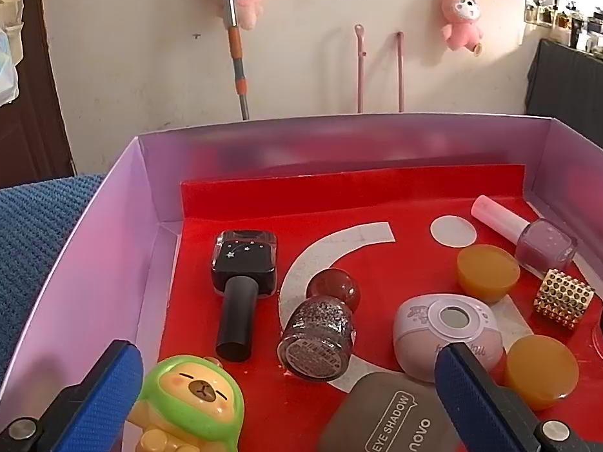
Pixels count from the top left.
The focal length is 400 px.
Suppose a camera move to centre the pink compact is too small. Which side of centre will the pink compact still be on, left or right?
right
A person stands across from the camera looking straight at it. To that person, is the pink compact on the right or left side of the mauve polish bottle at [316, 344]?
left
